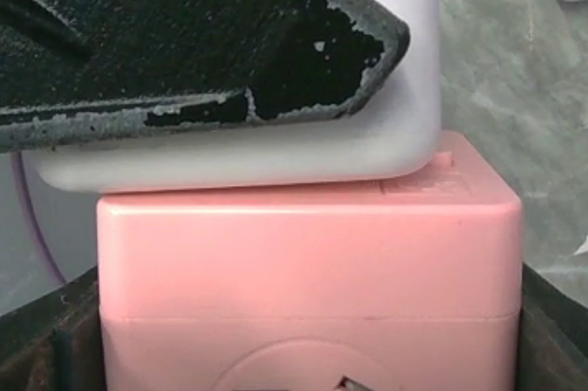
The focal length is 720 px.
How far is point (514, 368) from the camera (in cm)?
10.1
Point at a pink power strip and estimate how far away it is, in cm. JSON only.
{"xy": [309, 304], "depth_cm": 9.5}
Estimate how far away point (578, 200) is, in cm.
33.2
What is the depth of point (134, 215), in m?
0.094
